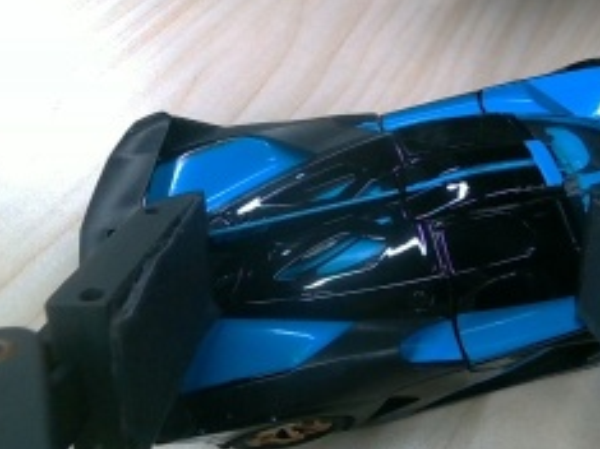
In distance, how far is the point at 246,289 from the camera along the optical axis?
0.093m

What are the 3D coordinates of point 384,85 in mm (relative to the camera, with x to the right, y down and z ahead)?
(26, -43, 169)

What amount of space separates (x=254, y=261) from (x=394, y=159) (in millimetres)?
39

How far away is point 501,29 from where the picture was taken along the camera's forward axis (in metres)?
0.177

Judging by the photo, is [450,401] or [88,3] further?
[88,3]

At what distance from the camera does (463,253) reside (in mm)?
102

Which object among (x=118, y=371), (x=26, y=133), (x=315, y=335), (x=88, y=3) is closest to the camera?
(x=118, y=371)

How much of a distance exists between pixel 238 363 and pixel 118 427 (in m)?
0.023

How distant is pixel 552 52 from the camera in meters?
0.170

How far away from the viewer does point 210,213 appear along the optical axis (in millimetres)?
98

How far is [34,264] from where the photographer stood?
0.479 feet

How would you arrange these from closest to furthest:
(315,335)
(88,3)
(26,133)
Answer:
(315,335) < (26,133) < (88,3)

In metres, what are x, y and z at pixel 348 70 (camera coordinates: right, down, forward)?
(0.016, -0.049, 0.174)

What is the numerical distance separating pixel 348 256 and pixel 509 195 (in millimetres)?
30

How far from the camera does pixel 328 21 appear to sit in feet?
0.614

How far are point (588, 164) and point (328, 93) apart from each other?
0.299 ft

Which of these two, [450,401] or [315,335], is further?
[450,401]

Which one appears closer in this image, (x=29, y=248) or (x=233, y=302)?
(x=233, y=302)

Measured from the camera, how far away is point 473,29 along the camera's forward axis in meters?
0.179

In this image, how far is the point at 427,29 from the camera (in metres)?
0.181

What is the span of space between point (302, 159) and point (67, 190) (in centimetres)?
8.5

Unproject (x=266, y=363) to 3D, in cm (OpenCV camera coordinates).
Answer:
(-0.5, 2.1, 8.7)

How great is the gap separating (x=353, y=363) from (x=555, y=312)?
3.4 cm
